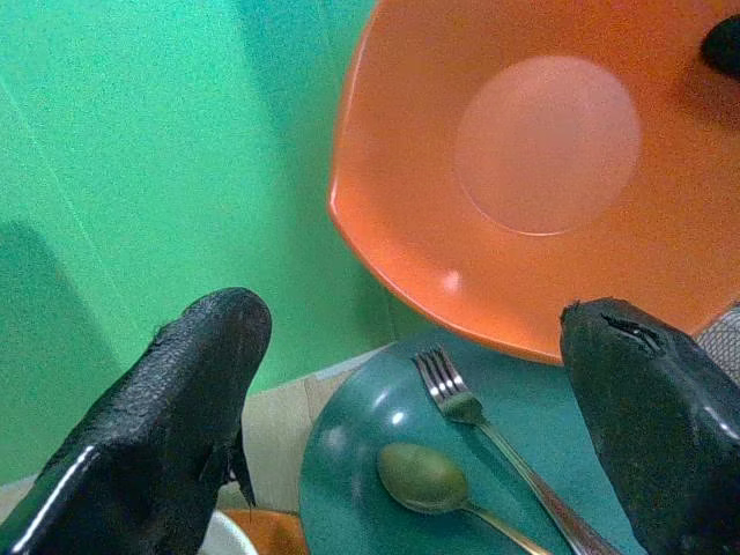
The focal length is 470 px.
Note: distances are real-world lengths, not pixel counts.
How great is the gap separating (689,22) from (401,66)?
5.02 inches

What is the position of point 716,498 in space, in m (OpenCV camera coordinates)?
(0.044, 0.029, 0.061)

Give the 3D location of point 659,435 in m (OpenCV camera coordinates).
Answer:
(0.041, 0.023, 0.068)

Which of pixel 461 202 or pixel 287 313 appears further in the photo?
pixel 287 313

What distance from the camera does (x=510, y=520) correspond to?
0.816 ft

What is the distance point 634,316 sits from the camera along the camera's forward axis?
0.082 m

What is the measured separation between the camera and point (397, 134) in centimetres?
24.0

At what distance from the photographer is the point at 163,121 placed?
298mm

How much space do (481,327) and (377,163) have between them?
0.314 feet

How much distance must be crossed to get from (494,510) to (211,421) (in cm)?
22.8

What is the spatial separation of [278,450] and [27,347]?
0.190m

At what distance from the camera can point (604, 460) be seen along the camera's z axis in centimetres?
8.3

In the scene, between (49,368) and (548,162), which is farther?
(49,368)

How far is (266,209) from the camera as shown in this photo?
0.340 meters

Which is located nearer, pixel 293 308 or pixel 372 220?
pixel 372 220

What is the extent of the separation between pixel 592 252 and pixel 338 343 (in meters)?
0.223

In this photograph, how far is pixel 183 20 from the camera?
0.918 feet

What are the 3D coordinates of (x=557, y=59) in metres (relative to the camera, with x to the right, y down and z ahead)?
(0.094, -0.113, 0.243)

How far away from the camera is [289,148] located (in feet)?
1.074

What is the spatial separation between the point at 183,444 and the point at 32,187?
0.303 meters

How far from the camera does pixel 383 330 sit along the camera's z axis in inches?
16.01
